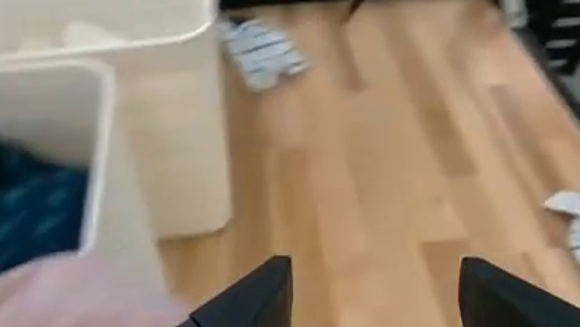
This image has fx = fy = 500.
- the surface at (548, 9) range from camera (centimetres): 78
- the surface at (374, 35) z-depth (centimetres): 66
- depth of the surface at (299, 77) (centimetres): 61
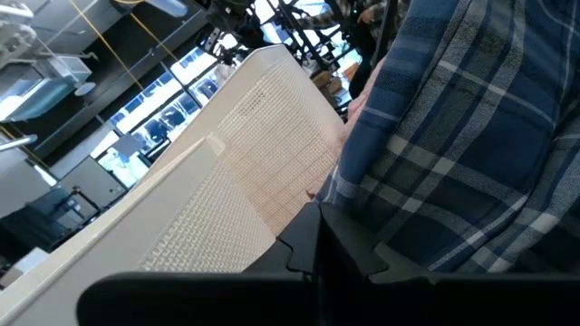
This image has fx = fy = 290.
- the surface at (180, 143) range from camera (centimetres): 31
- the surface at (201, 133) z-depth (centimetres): 32
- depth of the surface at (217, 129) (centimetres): 32
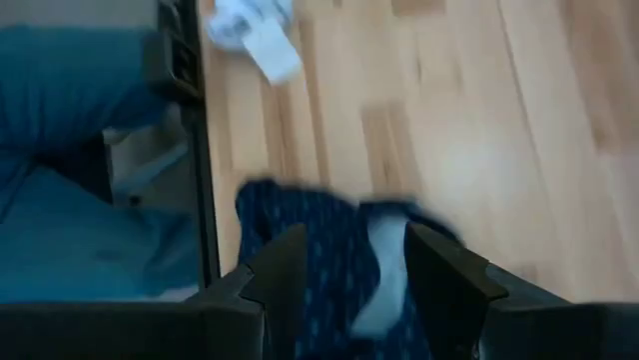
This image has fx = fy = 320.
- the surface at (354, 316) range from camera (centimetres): 20
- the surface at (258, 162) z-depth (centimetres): 30
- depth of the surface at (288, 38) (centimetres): 29
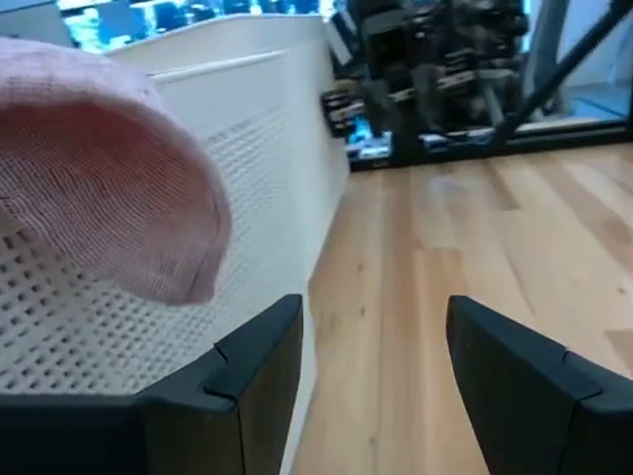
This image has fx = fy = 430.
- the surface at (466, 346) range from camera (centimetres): 9
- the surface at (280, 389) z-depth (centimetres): 8
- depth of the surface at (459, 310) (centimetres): 9
